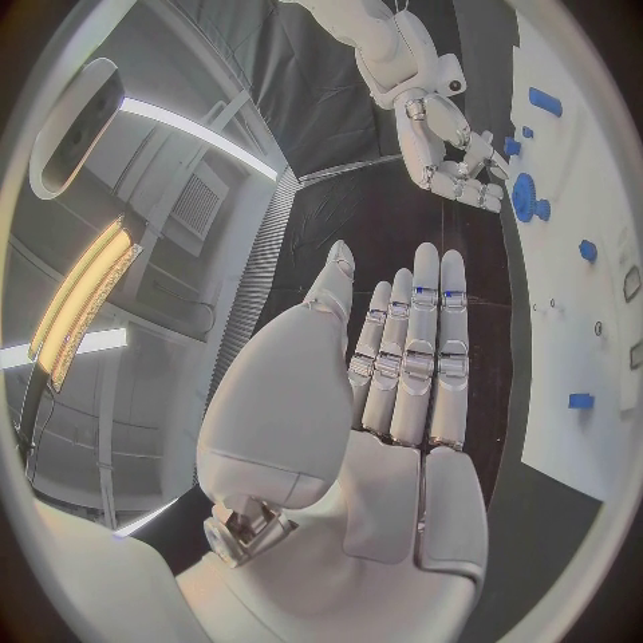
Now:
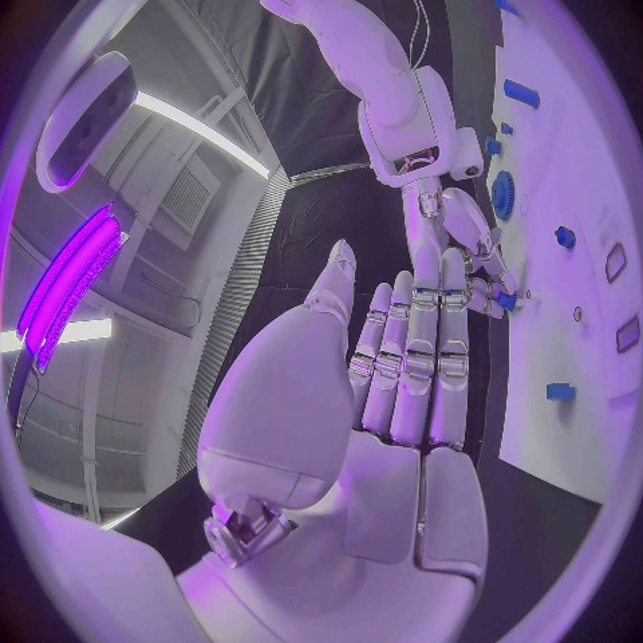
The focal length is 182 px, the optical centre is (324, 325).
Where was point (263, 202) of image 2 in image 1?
[272, 205]
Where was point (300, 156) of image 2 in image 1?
[309, 156]
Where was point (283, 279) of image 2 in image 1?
[296, 281]
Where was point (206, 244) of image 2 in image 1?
[218, 249]
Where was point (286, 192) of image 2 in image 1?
[295, 193]
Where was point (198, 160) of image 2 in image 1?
[206, 166]
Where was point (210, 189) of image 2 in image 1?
[220, 194]
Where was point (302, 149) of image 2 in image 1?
[309, 149]
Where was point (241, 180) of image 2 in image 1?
[250, 183]
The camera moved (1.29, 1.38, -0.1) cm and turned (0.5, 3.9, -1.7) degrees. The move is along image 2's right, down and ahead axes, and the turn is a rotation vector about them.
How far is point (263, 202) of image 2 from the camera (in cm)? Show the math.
In image 1: (272, 205)
Lens distortion: too large to triangulate
Estimated depth: about 148.2 cm
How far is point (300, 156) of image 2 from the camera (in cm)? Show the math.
In image 1: (309, 156)
Lens distortion: too large to triangulate
Estimated depth: about 108.9 cm
